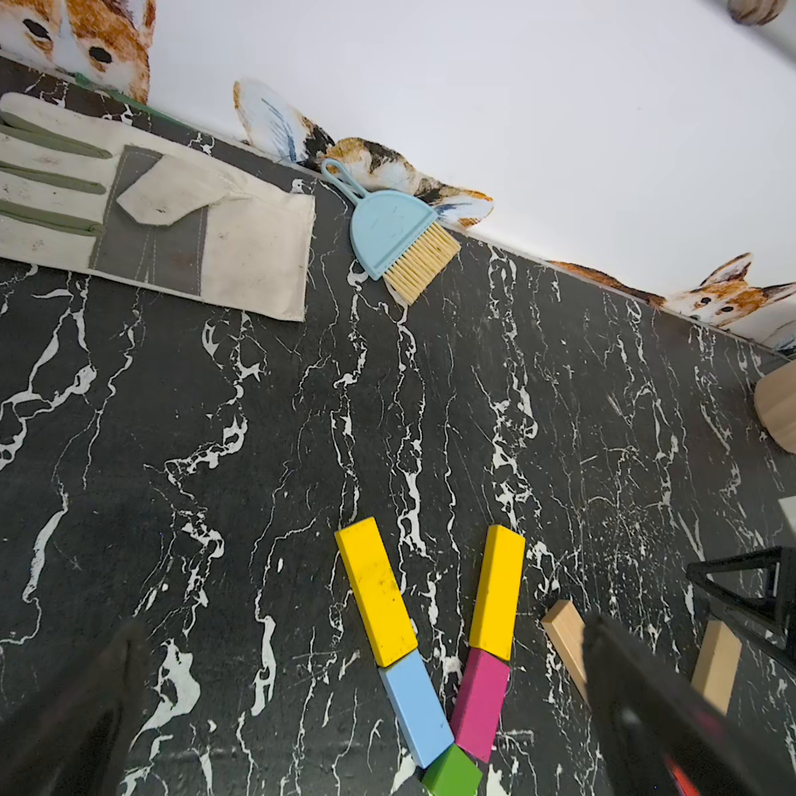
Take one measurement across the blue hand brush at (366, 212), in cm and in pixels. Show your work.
True size ≈ 14.9 cm
Edges: (321, 172), (437, 274)
Size in the image = sqrt((437 - 321)^2 + (274 - 172)^2) = 154 px
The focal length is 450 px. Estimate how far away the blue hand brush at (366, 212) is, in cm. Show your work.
Depth = focal length * true size / size in the image = 450 * 14.9 / 154 = 43.5 cm
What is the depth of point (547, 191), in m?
0.483
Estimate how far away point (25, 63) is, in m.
0.387
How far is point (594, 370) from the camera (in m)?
0.504
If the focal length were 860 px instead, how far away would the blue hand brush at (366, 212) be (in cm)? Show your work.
Depth = focal length * true size / size in the image = 860 * 14.9 / 154 = 83.2 cm
